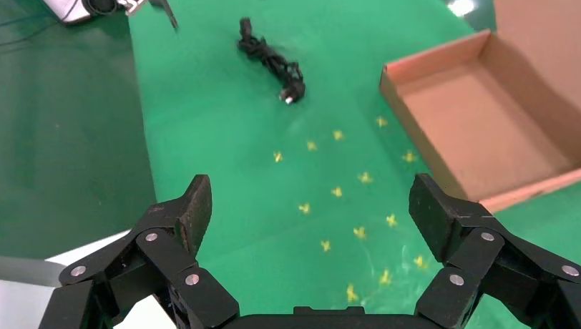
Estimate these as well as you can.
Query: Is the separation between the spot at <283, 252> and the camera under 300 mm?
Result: No
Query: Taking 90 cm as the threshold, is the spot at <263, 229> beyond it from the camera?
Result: No
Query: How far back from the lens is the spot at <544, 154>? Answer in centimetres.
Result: 41.7 cm
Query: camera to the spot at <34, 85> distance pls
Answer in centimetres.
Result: 171.3 cm
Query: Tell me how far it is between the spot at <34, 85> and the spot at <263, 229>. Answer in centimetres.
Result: 197.0 cm
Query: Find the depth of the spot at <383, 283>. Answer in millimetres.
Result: 358 mm
